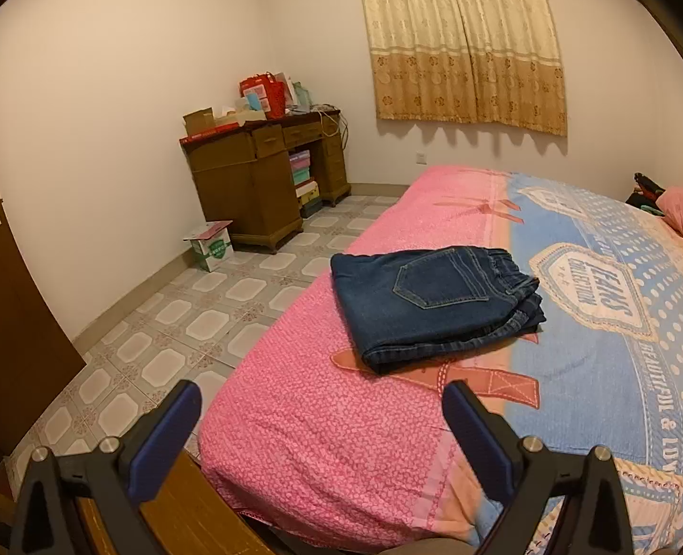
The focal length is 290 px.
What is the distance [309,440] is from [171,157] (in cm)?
175.5

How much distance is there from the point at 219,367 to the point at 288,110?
1807 millimetres

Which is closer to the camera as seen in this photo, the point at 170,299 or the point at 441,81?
the point at 170,299

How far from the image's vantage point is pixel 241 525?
185 millimetres

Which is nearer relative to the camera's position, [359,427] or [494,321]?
[359,427]

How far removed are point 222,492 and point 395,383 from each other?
0.246 m

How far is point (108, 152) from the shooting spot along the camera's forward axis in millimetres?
1038

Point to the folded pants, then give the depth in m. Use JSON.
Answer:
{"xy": [428, 302], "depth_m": 0.359}

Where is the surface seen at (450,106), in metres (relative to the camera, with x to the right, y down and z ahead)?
(0.786, -1.223, 1.703)

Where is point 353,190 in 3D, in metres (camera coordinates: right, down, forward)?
(0.107, -0.756, 2.446)

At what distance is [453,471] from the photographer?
21.2 centimetres

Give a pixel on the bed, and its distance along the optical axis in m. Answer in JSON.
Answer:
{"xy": [328, 430], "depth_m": 0.266}

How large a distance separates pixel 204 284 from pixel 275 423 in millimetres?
1338

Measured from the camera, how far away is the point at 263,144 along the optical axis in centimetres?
140.2

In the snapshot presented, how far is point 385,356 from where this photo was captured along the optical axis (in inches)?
11.78

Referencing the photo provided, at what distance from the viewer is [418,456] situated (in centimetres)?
23.2

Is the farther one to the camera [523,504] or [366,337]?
[366,337]

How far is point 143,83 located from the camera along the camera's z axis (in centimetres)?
108.3

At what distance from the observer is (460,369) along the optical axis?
304 millimetres
